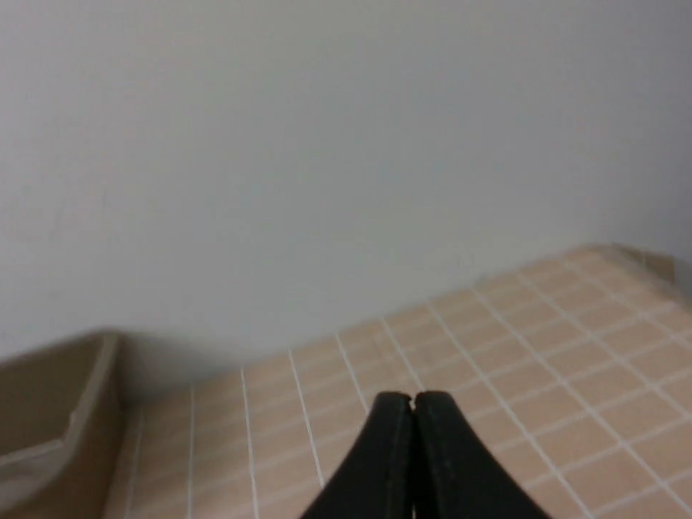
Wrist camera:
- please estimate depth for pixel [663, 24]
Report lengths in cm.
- 58.9 cm or so.
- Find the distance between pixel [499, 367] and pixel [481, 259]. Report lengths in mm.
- The distance is about 159 mm.
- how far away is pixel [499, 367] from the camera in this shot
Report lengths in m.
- It's 0.520 m away.
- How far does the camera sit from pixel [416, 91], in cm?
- It's about 57.6 cm away.
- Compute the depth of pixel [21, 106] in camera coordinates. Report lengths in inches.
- It's roughly 20.8 in from the lens.
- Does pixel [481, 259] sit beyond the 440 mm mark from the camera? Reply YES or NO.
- YES
